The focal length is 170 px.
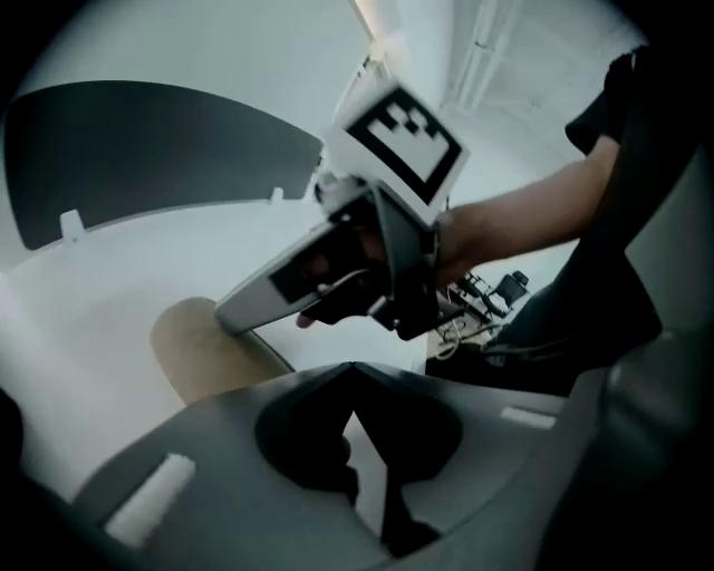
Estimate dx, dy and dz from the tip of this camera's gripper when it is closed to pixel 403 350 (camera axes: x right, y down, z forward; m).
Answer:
(0.076, 0.061, 0.164)

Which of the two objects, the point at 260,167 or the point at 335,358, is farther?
the point at 260,167

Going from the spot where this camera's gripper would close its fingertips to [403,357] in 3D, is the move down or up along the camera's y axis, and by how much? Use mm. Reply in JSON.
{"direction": "down", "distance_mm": 67}

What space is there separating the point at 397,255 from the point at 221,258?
28.2 cm

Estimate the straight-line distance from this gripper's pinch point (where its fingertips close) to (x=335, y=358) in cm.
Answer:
10.3

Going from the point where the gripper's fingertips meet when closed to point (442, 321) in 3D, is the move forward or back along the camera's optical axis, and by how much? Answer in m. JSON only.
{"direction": "forward", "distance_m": 0.020}

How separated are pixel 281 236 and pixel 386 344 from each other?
0.33m

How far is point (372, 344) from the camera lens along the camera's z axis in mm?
253

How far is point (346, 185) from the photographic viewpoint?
0.10m

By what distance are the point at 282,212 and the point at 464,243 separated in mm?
524

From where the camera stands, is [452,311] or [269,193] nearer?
[452,311]

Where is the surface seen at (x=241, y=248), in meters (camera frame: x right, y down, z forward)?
(-0.210, -0.069, 0.276)

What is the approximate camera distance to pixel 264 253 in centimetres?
29.6

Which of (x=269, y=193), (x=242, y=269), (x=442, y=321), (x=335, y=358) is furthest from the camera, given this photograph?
(x=269, y=193)

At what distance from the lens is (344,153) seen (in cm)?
8.4

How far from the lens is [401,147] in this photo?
0.267 ft

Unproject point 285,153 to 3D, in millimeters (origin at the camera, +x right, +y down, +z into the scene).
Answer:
(-208, -397, 409)

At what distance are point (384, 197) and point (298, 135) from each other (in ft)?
1.78

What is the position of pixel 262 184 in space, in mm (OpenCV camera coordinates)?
(-275, -302, 425)

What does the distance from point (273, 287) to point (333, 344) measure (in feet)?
0.44

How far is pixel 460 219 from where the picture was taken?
0.12 metres

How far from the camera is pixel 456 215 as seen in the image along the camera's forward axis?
11.7 centimetres

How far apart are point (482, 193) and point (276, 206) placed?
3076 millimetres

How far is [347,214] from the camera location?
0.10 metres

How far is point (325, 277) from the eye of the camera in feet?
0.37

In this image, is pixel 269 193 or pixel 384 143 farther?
pixel 269 193

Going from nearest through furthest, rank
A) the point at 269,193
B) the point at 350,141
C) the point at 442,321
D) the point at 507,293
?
the point at 350,141 → the point at 442,321 → the point at 269,193 → the point at 507,293
